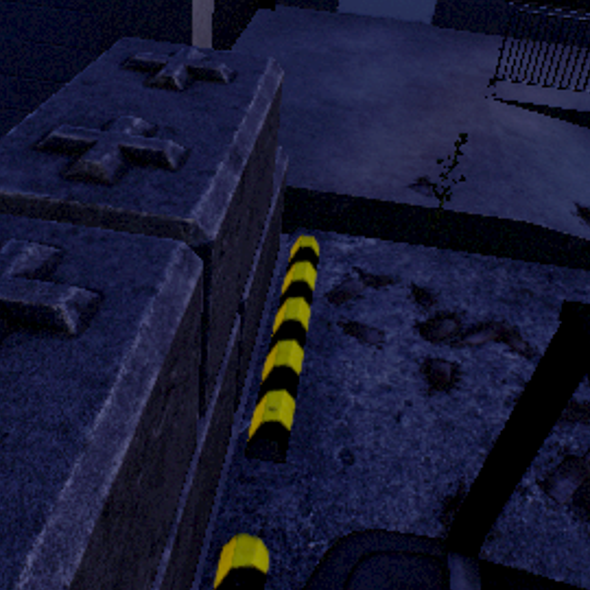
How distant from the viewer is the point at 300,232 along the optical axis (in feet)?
19.6

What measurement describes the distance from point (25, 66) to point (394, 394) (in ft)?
12.6

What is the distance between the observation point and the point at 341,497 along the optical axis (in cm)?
385

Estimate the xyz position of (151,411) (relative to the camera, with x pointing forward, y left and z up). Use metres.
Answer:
(1.88, 0.37, -0.30)

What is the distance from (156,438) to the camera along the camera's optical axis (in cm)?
200

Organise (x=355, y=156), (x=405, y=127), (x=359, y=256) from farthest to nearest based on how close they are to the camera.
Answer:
(x=405, y=127) > (x=355, y=156) > (x=359, y=256)

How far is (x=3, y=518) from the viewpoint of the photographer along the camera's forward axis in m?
1.41

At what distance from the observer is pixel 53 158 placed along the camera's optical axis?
8.60ft

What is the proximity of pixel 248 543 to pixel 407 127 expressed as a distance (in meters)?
4.93

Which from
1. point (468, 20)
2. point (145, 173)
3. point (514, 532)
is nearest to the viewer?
point (145, 173)

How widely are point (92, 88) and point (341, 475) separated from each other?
242cm

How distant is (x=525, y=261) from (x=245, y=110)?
11.8 feet

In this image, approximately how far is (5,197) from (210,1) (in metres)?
3.61

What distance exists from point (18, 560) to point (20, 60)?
16.5ft

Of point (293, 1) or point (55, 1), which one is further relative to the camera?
point (293, 1)

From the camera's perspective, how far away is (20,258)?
6.57 feet

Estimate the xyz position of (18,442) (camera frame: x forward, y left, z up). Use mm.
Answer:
(1560, 598, -312)

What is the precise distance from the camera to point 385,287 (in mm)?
5453

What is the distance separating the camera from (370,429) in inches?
168

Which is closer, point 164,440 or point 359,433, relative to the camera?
point 164,440

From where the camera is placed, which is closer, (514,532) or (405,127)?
(514,532)

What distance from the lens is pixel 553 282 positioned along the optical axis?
226 inches

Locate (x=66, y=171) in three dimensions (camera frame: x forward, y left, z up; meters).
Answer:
(2.55, 0.84, 0.46)
